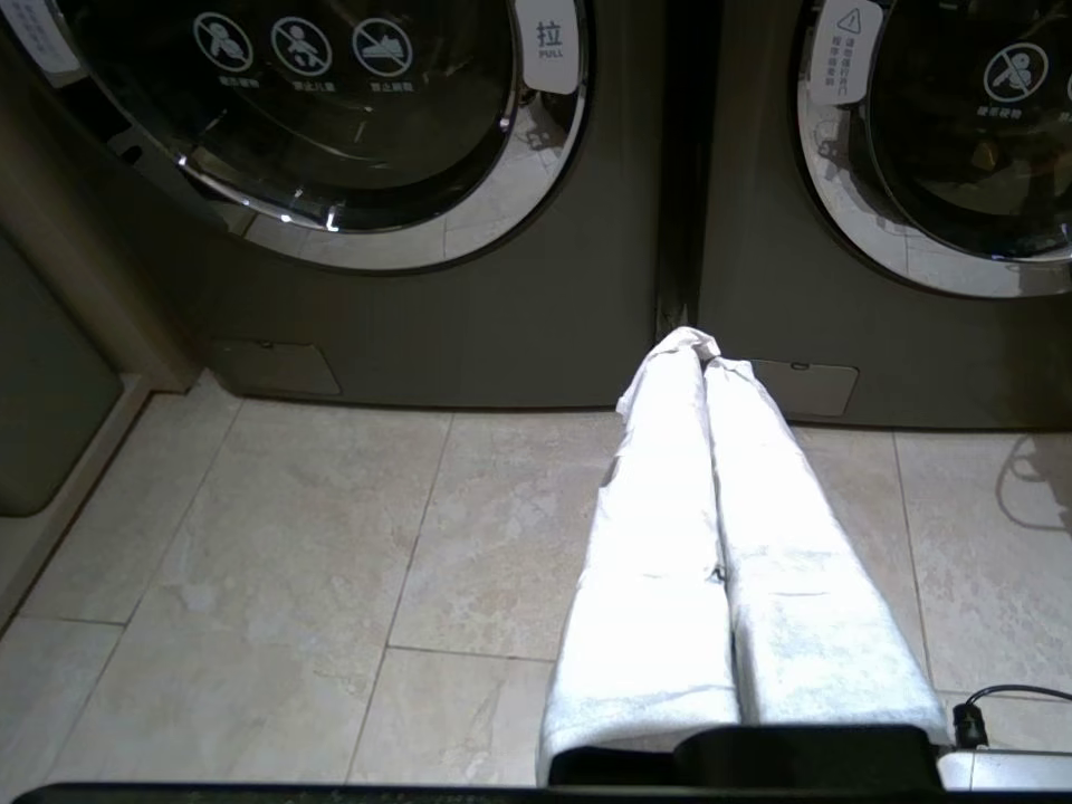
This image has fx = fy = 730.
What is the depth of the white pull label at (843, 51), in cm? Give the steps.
Real size ~ 5.5 cm
Endpoints: (813, 45), (872, 58)
Size in pixels = sqrt((872 - 813)**2 + (58 - 45)**2) = 60 px
Distance = focal length * real size / size in pixels = 730 * 5.5 / 60 = 66.9 cm
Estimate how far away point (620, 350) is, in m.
1.023
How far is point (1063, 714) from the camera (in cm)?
86.0
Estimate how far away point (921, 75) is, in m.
0.672
